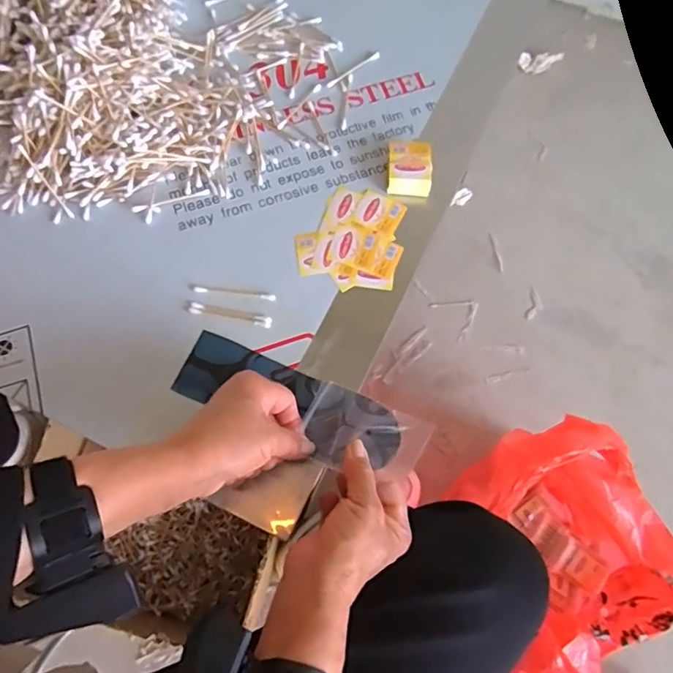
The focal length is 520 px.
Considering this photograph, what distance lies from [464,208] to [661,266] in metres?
0.392

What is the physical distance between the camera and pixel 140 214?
19.33 inches

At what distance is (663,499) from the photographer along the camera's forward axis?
2.815ft

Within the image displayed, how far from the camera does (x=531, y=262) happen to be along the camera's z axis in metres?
1.035

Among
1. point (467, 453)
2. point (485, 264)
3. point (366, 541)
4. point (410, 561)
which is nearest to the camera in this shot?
point (366, 541)

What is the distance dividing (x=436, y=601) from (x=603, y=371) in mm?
699

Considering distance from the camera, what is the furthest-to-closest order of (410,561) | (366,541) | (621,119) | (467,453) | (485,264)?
1. (621,119)
2. (485,264)
3. (467,453)
4. (410,561)
5. (366,541)

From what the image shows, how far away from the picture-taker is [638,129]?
3.627 ft

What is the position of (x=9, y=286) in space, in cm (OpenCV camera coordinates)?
(-30.3, -4.6, 47.8)

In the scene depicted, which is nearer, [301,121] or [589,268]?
[301,121]

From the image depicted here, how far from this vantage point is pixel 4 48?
0.515 meters

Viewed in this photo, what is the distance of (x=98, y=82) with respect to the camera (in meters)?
0.468

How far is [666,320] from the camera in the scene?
0.976 metres

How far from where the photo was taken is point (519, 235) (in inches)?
41.25

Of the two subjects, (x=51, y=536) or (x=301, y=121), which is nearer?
(x=51, y=536)

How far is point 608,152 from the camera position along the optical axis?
42.55 inches

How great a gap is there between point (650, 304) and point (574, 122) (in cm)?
42.0

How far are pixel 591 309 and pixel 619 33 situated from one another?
68.6cm

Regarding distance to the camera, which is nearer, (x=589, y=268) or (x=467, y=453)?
(x=467, y=453)

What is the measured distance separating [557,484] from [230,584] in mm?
525

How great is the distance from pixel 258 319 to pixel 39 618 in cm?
26.1

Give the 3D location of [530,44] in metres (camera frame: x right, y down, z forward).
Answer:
(0.428, -0.644, 1.140)

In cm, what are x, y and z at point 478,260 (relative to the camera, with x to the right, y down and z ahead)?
(27.9, -15.0, 101.5)
